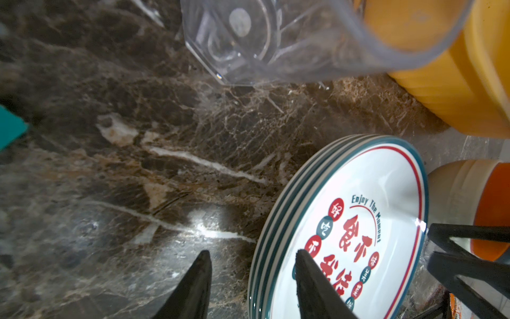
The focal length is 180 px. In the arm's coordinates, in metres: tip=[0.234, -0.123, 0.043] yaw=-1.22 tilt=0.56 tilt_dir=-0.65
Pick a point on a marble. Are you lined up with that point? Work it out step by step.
Marble: at (154, 161)
Going straight down, the gripper lands at: (226, 227)
Error right in the image ≈ -0.040 m
Error up in the image ≈ 0.049 m
Image right, in the arm's axes = (cos(yaw), sin(yaw)) = (cos(-1.22), sin(-1.22)) = (0.344, -0.939)
Image up, in the arm's axes = (-sin(yaw), cos(yaw)) = (0.939, 0.344)
Move = error right × image right + error up × image up = -0.040 × (0.344, -0.939) + 0.049 × (0.939, 0.344) = (0.032, 0.054) m
Goal = tip + move = (0.234, -0.123) + (0.032, 0.054) = (0.266, -0.069) m
Length of the move = √(0.032² + 0.054²) = 0.063 m
Lined up (within 0.02 m)? 0.063 ≥ 0.02, so no
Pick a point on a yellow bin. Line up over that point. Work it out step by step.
Yellow bin: at (461, 85)
Going straight down, the gripper lands at: (226, 227)
Error right in the image ≈ 0.191 m
Error up in the image ≈ 0.097 m
Image right, in the arm's axes = (cos(yaw), sin(yaw)) = (cos(-1.22), sin(-1.22)) = (0.344, -0.939)
Image up, in the arm's axes = (-sin(yaw), cos(yaw)) = (0.939, 0.344)
Move = error right × image right + error up × image up = 0.191 × (0.344, -0.939) + 0.097 × (0.939, 0.344) = (0.157, -0.146) m
Goal = tip + move = (0.234, -0.123) + (0.157, -0.146) = (0.391, -0.269) m
Length of the move = √(0.157² + (-0.146)²) = 0.214 m
Lined up before moving (within 0.02 m)? 0.214 ≥ 0.02, so no
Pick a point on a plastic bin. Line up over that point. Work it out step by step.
Plastic bin: at (255, 41)
Going straight down, the gripper lands at: (226, 227)
Error right in the image ≈ 0.022 m
Error up in the image ≈ 0.116 m
Image right, in the arm's axes = (cos(yaw), sin(yaw)) = (cos(-1.22), sin(-1.22)) = (0.344, -0.939)
Image up, in the arm's axes = (-sin(yaw), cos(yaw)) = (0.939, 0.344)
Move = error right × image right + error up × image up = 0.022 × (0.344, -0.939) + 0.116 × (0.939, 0.344) = (0.116, 0.019) m
Goal = tip + move = (0.234, -0.123) + (0.116, 0.019) = (0.350, -0.104) m
Length of the move = √(0.116² + 0.019²) = 0.118 m
Lined up before moving (within 0.02 m)? 0.118 ≥ 0.02, so no
